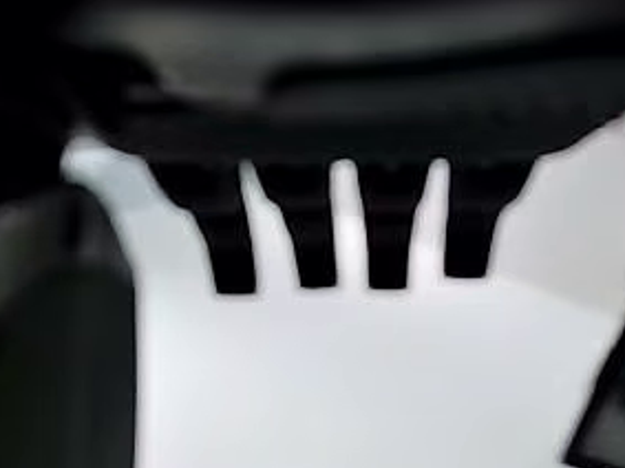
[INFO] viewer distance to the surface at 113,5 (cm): 5.8
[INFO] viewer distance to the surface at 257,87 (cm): 6.7
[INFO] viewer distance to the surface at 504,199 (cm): 11.6
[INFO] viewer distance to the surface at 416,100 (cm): 7.0
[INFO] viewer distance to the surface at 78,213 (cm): 8.2
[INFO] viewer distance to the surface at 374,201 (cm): 12.5
